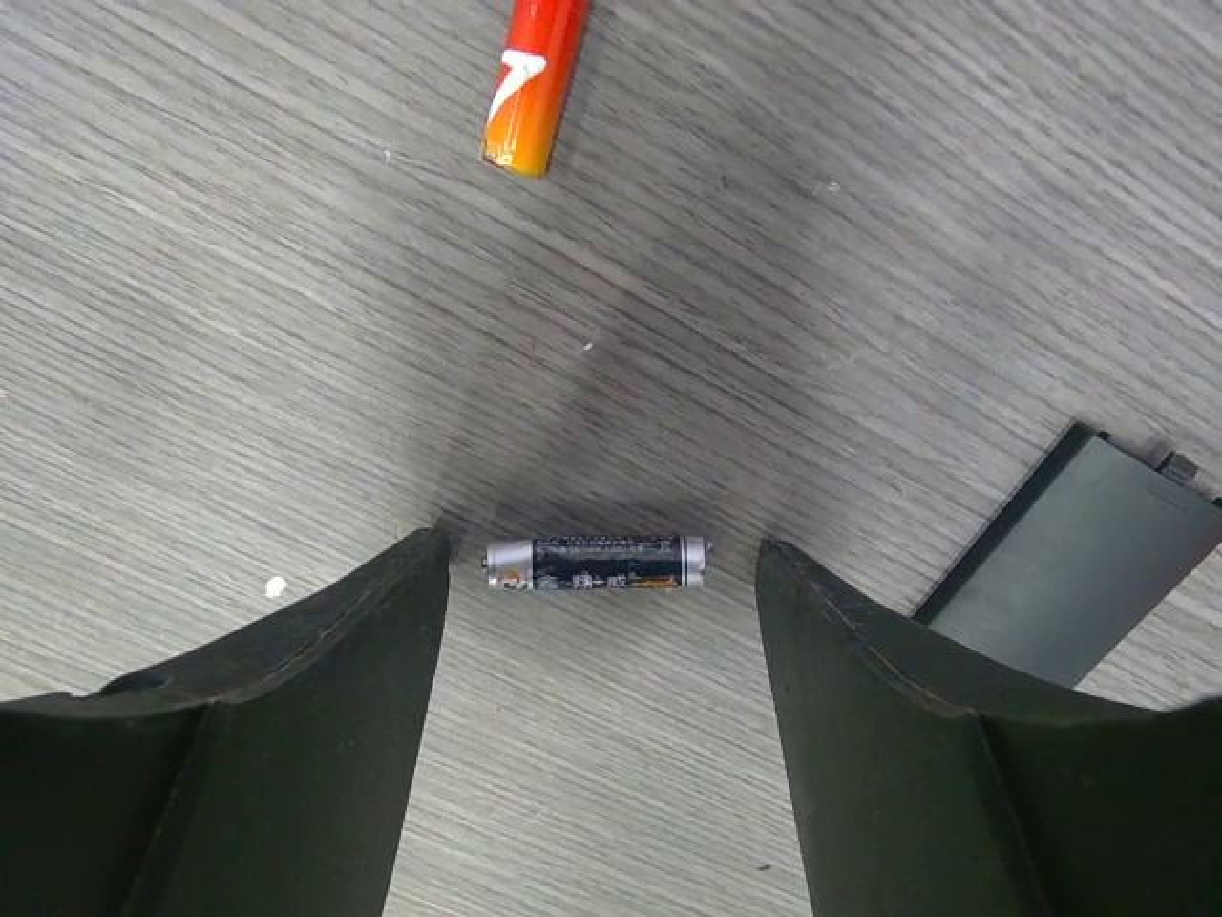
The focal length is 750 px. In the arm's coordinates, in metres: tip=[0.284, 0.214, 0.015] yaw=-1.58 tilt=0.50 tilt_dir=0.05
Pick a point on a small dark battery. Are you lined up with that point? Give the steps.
Small dark battery: pixel (579, 562)
Where the gripper would land: (599, 548)
Error right in the picture ≈ -0.004 m
Error up in the picture ≈ 0.001 m
Picture right, in the arm's axes = (cos(yaw), sin(yaw)) = (cos(-1.58), sin(-1.58)) = (-0.009, -1.000)
Picture up, in the arm's axes = (-sin(yaw), cos(yaw)) = (1.000, -0.009)
Move = error right * picture right + error up * picture up = -0.004 * (-0.009, -1.000) + 0.001 * (1.000, -0.009) = (0.001, 0.004) m
Target = tip + move = (0.284, 0.214) + (0.001, 0.004) = (0.285, 0.218) m
Distance to move = sqrt(0.001^2 + 0.004^2) = 0.004 m
Lined up (within 0.02 m)? 0.004 < 0.02, so yes
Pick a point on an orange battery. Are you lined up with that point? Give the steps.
Orange battery: pixel (520, 109)
Where the gripper would land: (599, 548)
Error right in the picture ≈ -0.012 m
Error up in the picture ≈ 0.079 m
Picture right, in the arm's axes = (cos(yaw), sin(yaw)) = (cos(-1.58), sin(-1.58)) = (-0.009, -1.000)
Picture up, in the arm's axes = (-sin(yaw), cos(yaw)) = (1.000, -0.009)
Move = error right * picture right + error up * picture up = -0.012 * (-0.009, -1.000) + 0.079 * (1.000, -0.009) = (0.079, 0.011) m
Target = tip + move = (0.284, 0.214) + (0.079, 0.011) = (0.363, 0.225) m
Distance to move = sqrt(0.079^2 + 0.011^2) = 0.080 m
Lined up (within 0.02 m)? 0.080 >= 0.02, so no
